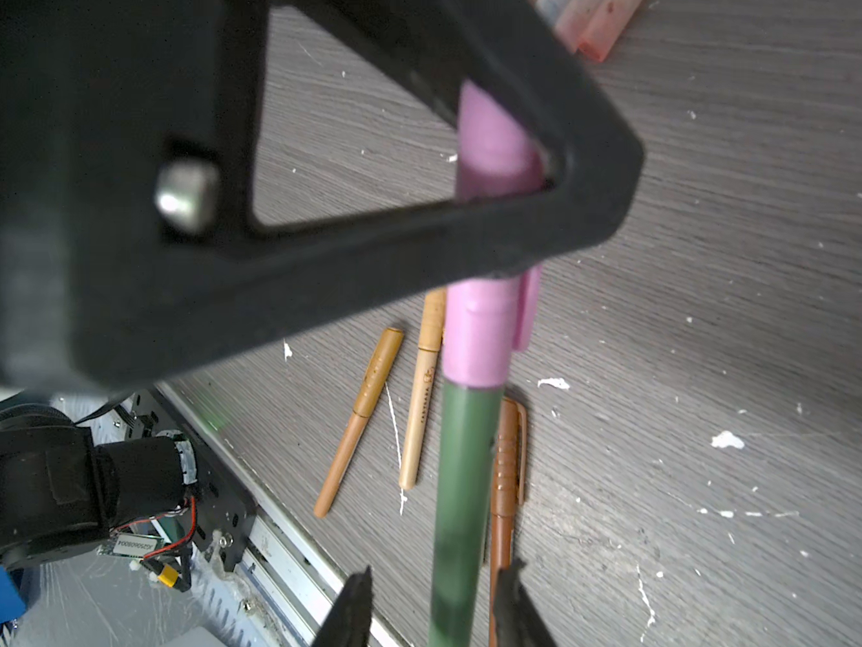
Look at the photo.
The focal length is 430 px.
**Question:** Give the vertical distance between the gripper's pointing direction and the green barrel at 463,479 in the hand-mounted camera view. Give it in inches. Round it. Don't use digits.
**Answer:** one inch up

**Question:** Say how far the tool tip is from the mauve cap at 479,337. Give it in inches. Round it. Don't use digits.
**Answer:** two inches

